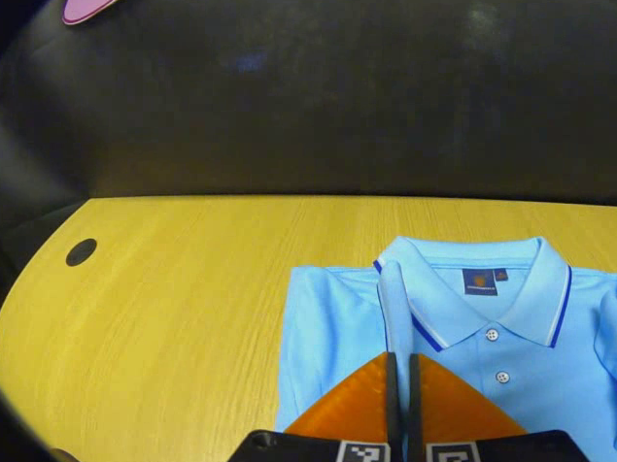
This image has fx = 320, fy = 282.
> How far from the camera would you say the spot at <616, 39> is? Tell me briefly.
Roughly 5.0 inches from the viewpoint.
> Quick one: depth of the spot at <216, 400>? Tell me briefly.
Close to 6.2 inches.
> What's the z-distance of the spot at <513, 145> from the camera? Tell me briefly.
About 9.7 inches from the camera.
> Depth comparison between the spot at <602, 414> and the spot at <500, 25>: which is farther? Tell me briefly.
the spot at <500, 25>
> How far off is the spot at <249, 225> from whoever took this picture? Tell me briefly.
About 11.7 inches.
> I'd like the distance from the camera to the spot at <361, 327>. Tell me briefly.
7.3 inches or so.
